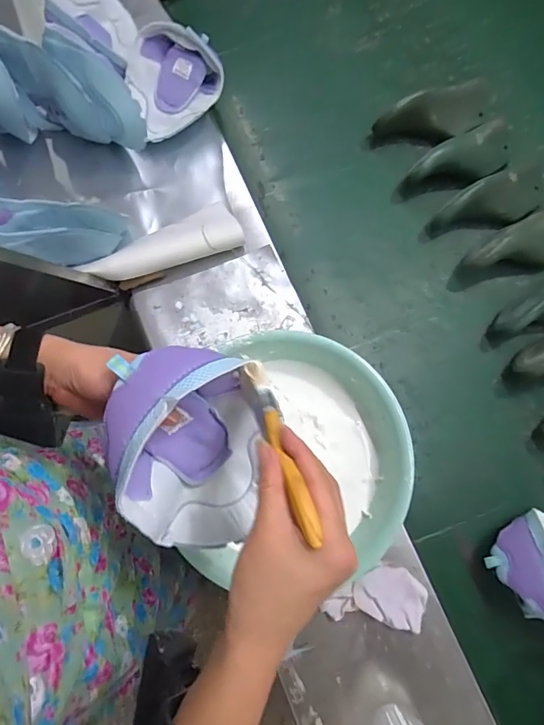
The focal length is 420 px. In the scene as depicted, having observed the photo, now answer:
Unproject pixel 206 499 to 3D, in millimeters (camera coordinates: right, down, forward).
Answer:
(-63, 132, 408)

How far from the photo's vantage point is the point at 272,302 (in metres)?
0.668

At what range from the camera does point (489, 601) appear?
61.0 centimetres

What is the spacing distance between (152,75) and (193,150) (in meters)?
0.142

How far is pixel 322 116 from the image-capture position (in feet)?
2.523

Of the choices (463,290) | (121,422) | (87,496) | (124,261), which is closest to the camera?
(121,422)

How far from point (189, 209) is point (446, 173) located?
0.434m

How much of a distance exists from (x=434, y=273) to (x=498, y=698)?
2.082 feet

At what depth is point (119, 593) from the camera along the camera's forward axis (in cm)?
45.3

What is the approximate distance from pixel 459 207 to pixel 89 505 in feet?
2.203

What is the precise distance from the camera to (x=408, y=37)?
832 mm

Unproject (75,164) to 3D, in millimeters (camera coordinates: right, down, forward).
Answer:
(-330, -332, 709)

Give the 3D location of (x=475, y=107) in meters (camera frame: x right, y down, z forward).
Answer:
(0.349, -0.439, 0.729)

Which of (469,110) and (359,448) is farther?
(469,110)

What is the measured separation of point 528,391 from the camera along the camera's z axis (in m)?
0.667

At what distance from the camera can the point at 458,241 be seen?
0.725 metres

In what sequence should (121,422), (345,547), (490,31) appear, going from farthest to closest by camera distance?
(490,31) → (121,422) → (345,547)

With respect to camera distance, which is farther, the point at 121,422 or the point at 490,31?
the point at 490,31

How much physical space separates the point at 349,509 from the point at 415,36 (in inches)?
35.18

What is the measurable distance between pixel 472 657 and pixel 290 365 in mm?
500

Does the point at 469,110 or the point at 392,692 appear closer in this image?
the point at 392,692

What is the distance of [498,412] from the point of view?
0.666 m

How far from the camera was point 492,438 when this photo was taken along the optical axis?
0.657 m
